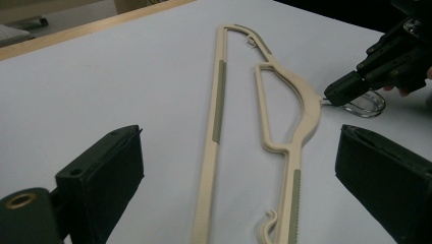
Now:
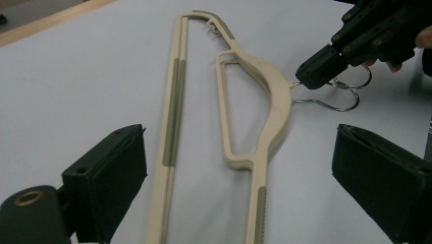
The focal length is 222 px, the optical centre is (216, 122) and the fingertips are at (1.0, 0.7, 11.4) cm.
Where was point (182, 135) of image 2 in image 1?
[227, 121]
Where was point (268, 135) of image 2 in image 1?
[301, 132]
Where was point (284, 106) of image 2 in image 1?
[315, 113]
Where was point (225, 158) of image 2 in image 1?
[264, 143]
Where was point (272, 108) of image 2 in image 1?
[305, 113]
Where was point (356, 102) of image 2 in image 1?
[378, 111]
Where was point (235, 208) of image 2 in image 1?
[273, 184]
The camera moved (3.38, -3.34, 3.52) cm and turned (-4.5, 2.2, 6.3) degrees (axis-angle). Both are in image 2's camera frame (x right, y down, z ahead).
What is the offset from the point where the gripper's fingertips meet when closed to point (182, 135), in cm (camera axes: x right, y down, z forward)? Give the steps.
Same point in image 1: (227, 121)
Lens distortion: small
With the camera's turn undone = (227, 121) rotated by (4.5, -2.2, -6.3) degrees = (217, 103)
Shift in x = 217 - 182 = 35 px
Pixels from centre = 217 - 216 = 1 px
Depth = (focal length · move right - pixels from centre · move ahead) / shift = (222 · 3.38 - 1 · 3.52) / 35 = (750.36 - 3.52) / 35 = 746.84 / 35 = 21.3 cm
Right of the camera = (x - centre x) · depth / focal length = (182 - 216) · 21.3 / 222 = -3.3 cm
Down from the camera = (y - centre y) · depth / focal length = (135 - 122) · 21.3 / 222 = 1.2 cm
From the fingertips = (right, down, depth) - fingertips = (-3.3, 1.2, 21.3) - (1.0, 0.7, 11.4) = (-4.3, 0.5, 9.9) cm
Is that point where the fingertips would close? no
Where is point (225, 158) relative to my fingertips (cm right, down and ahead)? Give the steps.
Same point in image 1: (264, 143)
Lens distortion: small
With the camera's turn undone = (264, 143) rotated by (4.5, -2.2, -6.3) degrees = (256, 121)
Shift in y = 121 - 158 = -37 px
Pixels from centre = 121 - 122 = -1 px
Depth = (focal length · move down - pixels from centre · move ahead) / shift = (222 · (-3.34) - (-1) · 3.52) / (-37) = (-741.48 - (-3.52)) / (-37) = -737.96 / (-37) = 19.9 cm
Right of the camera = (x - centre x) · depth / focal length = (225 - 216) · 19.9 / 222 = 0.8 cm
Down from the camera = (y - centre y) · depth / focal length = (158 - 122) · 19.9 / 222 = 3.2 cm
From the fingertips = (right, down, depth) - fingertips = (0.8, 3.2, 19.9) - (1.0, 0.7, 11.4) = (-0.2, 2.5, 8.5) cm
Is that point where the fingertips would close? no
